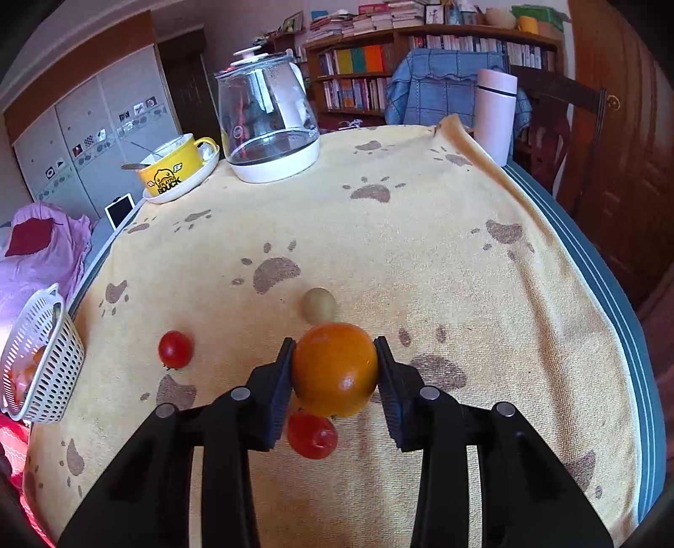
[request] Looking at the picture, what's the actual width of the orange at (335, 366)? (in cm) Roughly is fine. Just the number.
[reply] 4
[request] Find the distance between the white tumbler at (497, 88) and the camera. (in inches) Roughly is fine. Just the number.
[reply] 9
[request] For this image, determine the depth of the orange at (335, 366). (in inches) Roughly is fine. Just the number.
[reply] 4
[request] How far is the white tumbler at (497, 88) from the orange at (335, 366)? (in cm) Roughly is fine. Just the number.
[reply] 41
